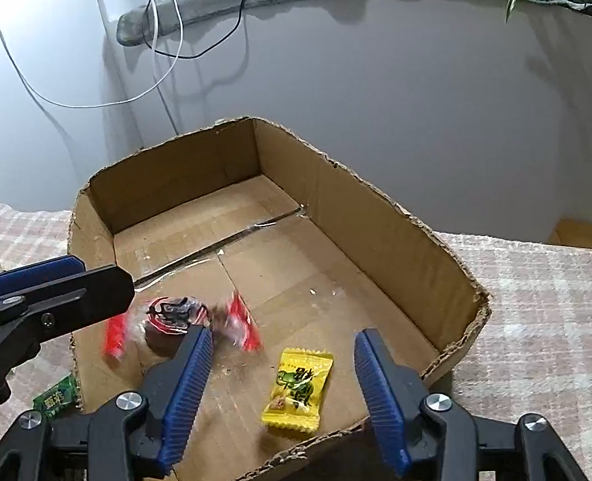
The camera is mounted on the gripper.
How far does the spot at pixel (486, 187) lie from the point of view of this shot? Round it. 60 cm.
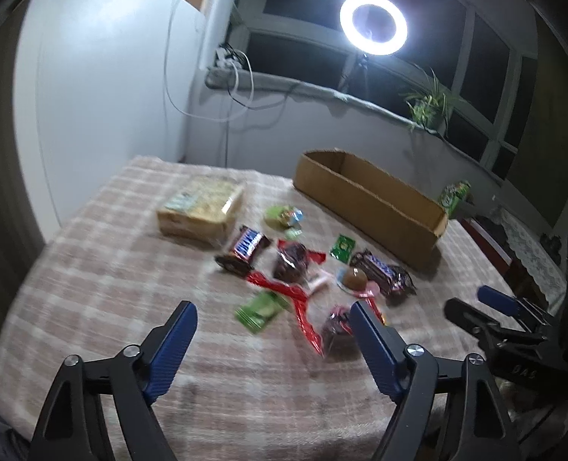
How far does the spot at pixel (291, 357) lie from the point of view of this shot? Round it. 16 cm.
